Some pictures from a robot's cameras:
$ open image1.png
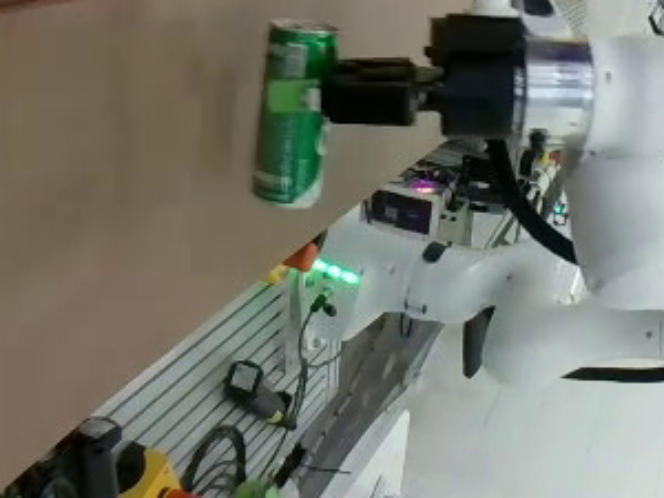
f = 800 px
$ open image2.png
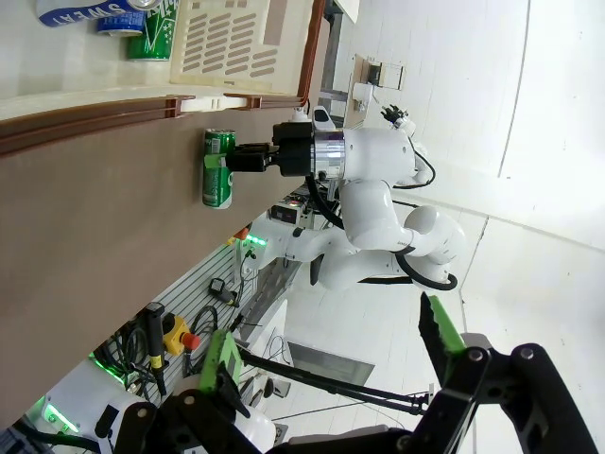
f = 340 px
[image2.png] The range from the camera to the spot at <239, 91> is 0.395 m.
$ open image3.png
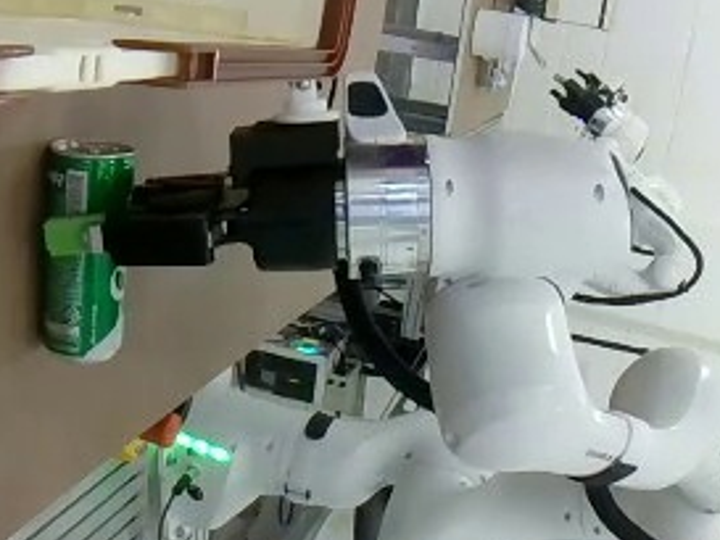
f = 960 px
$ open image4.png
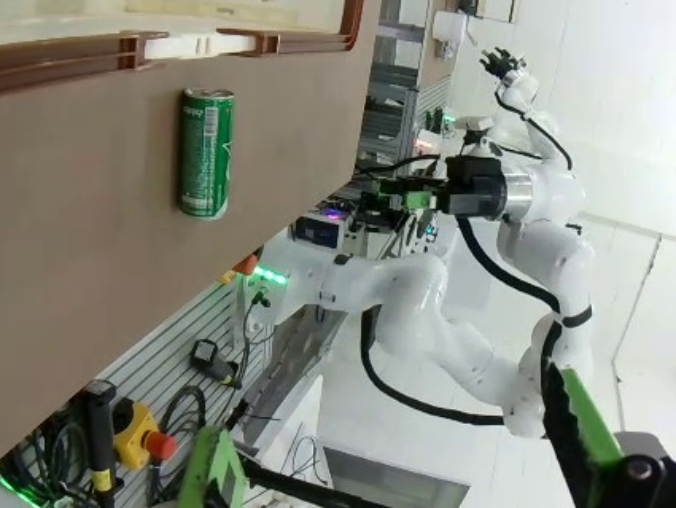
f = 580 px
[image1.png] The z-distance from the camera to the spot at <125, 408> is 0.842 m.
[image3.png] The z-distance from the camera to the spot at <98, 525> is 1.015 m.
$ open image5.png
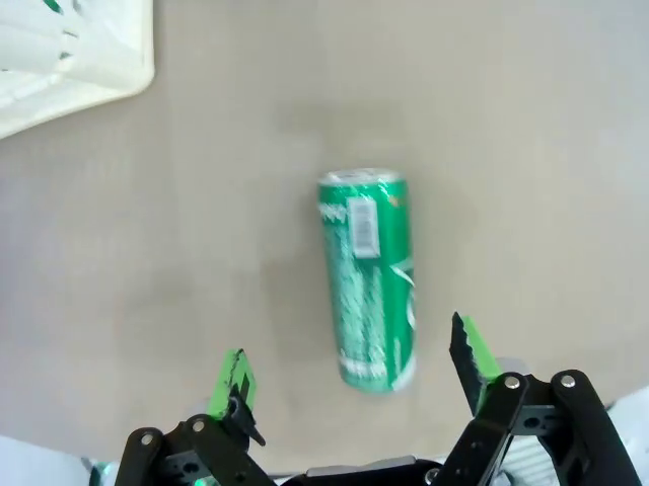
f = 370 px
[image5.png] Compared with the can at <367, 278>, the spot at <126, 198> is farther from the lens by 0.032 m.
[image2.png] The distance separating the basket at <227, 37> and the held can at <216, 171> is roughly 0.222 m.
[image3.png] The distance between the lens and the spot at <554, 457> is 0.566 m.
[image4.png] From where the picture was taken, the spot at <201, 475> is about 0.115 m away.
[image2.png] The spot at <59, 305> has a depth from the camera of 0.331 m.
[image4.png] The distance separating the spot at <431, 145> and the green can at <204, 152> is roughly 2.599 m.
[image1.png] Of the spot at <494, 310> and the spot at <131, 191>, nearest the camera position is the spot at <131, 191>.
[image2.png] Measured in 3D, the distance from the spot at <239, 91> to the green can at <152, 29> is 0.134 m.
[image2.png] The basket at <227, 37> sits 0.382 m from the camera.
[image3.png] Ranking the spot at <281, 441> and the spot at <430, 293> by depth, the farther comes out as the spot at <281, 441>.
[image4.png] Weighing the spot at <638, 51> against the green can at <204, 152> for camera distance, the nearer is the green can at <204, 152>.
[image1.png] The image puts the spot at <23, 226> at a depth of 0.446 m.
